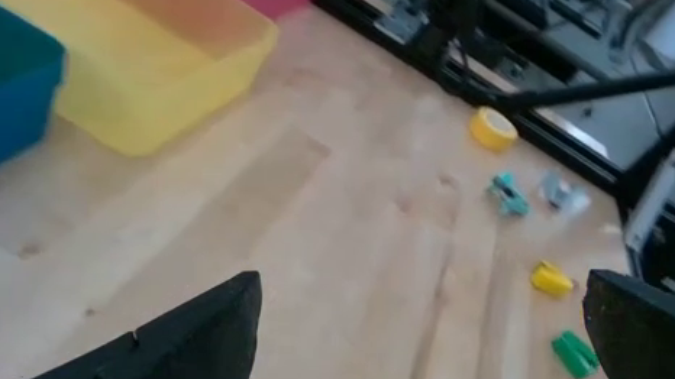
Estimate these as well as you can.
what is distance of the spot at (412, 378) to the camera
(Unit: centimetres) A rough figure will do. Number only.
31
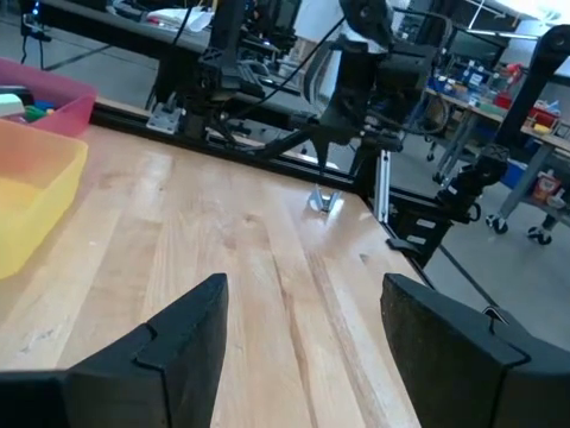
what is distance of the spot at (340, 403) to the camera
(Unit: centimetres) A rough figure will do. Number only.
31
